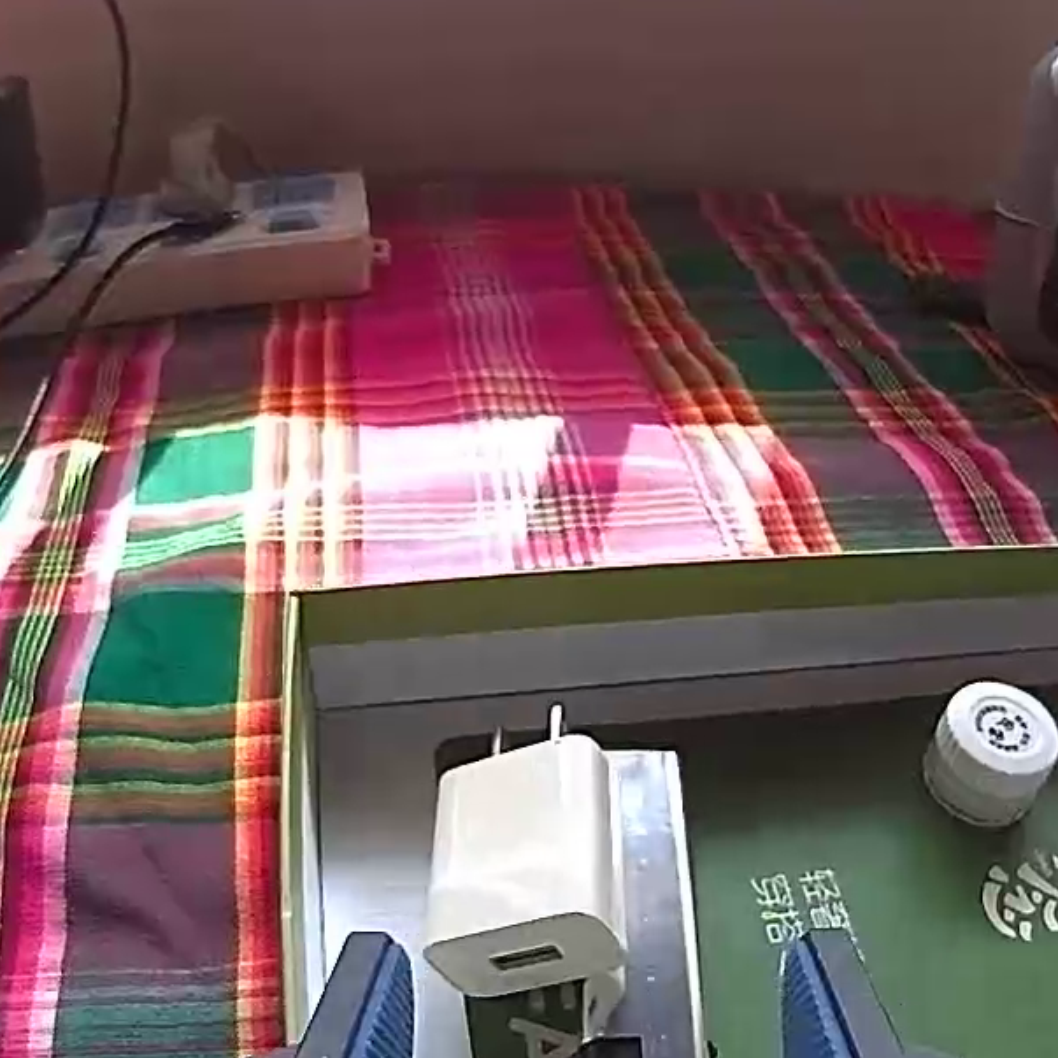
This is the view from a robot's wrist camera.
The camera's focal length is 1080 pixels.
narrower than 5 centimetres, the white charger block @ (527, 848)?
Yes.
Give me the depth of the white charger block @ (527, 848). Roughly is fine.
Around 18 centimetres.
